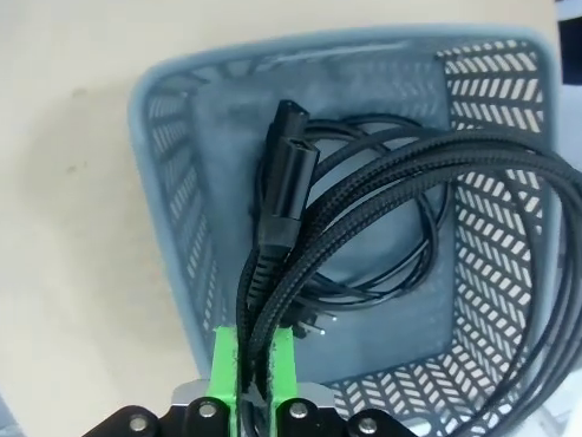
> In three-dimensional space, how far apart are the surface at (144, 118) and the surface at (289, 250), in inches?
3.9 in
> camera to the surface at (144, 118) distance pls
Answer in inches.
7.1 in
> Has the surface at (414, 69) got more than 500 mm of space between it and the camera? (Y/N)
N
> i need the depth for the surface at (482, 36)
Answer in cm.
18.6 cm
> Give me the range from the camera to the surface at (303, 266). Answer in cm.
12.8 cm
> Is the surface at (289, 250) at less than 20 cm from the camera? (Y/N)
Y
